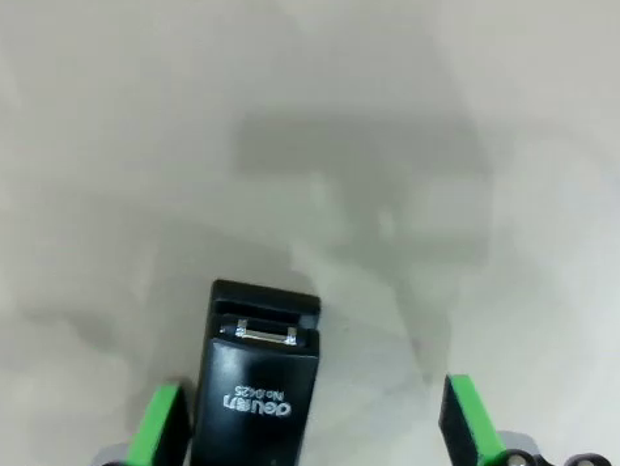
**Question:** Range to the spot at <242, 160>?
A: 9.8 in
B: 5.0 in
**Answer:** B

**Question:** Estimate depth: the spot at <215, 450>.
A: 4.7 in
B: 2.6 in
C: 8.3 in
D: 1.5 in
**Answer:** A

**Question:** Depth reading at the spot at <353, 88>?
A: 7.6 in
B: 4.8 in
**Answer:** B

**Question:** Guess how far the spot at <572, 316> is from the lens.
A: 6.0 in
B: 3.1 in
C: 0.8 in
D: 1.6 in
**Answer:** A

